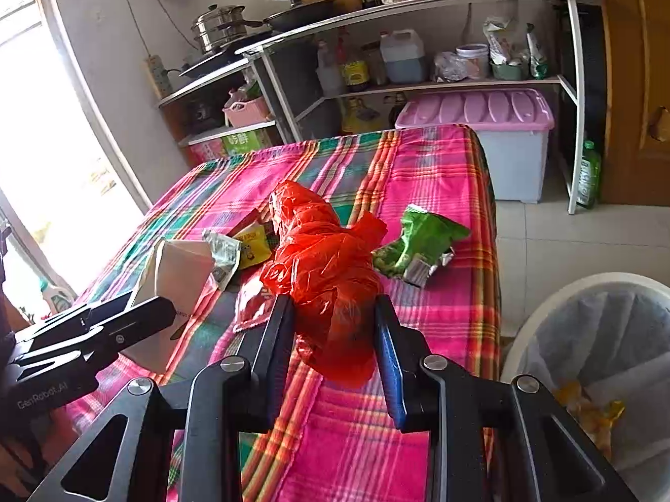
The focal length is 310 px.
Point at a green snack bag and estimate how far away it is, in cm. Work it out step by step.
Position in the image: (418, 246)
Endpoints: (394, 279), (442, 215)
Apparent size = √((442 - 394)² + (279 - 215)²) = 80 px
Physical size ≈ 6.7 cm
Distance = focal length · physical size / apparent size = 310 · 6.7 / 80 = 26.0 cm
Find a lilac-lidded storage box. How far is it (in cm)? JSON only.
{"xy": [484, 115], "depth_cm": 87.5}
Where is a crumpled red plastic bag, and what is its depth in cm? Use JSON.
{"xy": [327, 271], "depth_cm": 11.7}
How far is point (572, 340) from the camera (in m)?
0.249
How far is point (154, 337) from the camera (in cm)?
15.8
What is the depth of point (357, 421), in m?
0.169
